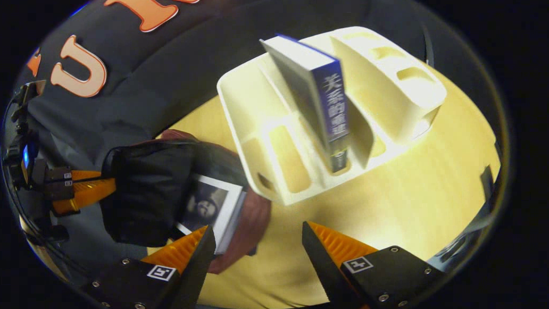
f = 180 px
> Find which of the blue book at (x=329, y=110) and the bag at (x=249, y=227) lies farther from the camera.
bag
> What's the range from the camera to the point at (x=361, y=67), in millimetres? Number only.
239
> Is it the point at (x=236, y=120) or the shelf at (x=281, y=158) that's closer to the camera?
point at (x=236, y=120)
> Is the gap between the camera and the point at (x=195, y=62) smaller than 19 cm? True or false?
false
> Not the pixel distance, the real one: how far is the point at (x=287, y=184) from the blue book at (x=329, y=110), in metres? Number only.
0.198
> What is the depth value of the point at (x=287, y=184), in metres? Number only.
0.323
